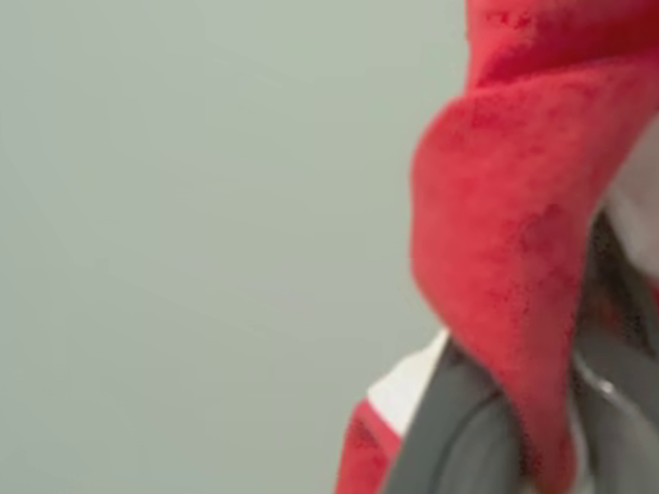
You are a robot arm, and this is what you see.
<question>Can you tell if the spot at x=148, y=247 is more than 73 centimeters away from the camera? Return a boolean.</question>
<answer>false</answer>
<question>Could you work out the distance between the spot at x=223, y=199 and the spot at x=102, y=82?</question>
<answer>Best guess: 7.2 centimeters.</answer>
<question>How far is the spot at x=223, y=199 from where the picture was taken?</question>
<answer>Looks like 40.9 centimeters.</answer>
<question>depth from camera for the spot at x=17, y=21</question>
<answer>The depth is 37.8 centimeters.</answer>
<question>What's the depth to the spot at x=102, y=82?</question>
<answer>It's about 38.9 centimeters away.</answer>
